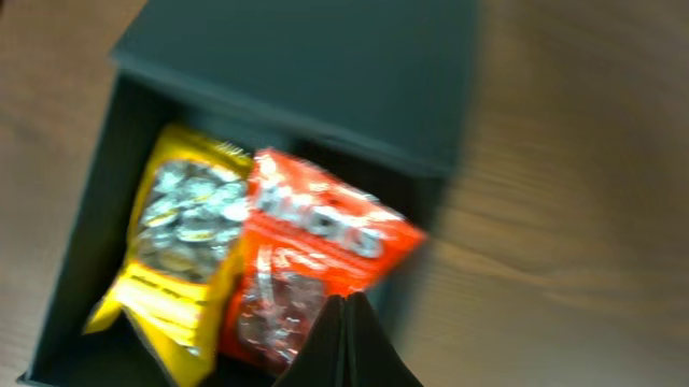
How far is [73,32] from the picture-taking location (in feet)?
0.85

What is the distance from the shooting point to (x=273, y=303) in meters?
0.23

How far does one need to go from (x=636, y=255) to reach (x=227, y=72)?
354mm

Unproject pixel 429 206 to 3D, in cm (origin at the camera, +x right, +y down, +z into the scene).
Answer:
(7.1, 1.2, 28.3)

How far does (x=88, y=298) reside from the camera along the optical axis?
0.22 metres

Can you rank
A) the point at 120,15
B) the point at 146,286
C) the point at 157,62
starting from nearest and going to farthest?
the point at 157,62
the point at 146,286
the point at 120,15

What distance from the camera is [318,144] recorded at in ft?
0.90

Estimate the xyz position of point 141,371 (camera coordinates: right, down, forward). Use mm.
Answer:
(-126, 114, 219)

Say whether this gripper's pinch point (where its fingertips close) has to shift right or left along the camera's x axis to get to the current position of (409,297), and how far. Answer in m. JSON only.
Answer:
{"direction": "right", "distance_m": 0.056}

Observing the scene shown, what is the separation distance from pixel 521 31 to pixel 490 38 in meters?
0.03

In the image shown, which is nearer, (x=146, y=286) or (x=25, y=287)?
(x=146, y=286)

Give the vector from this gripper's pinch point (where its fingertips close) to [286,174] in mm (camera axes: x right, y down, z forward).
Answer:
(-31, -45, 105)

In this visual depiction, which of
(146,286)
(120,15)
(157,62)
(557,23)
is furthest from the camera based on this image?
(557,23)

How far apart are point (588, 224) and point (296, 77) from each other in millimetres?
268

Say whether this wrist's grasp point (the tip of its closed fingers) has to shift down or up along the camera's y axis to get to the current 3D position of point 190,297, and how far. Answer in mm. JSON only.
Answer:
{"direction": "down", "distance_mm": 31}

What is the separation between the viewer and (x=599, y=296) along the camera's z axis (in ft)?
0.97

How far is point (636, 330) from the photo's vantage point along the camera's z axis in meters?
0.30

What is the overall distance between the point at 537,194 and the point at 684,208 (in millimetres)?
132

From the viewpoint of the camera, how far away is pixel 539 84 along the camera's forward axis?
11.19 inches

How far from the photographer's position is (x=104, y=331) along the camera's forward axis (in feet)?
0.76

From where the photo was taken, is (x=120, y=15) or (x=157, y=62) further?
(x=120, y=15)

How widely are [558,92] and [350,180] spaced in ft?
0.61

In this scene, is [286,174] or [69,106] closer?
[286,174]

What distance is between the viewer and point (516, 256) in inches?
11.40

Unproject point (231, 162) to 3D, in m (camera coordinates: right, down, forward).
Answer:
(-0.076, -0.020, 0.243)

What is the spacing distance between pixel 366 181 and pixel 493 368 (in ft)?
0.63

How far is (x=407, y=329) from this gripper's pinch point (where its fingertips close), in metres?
0.21
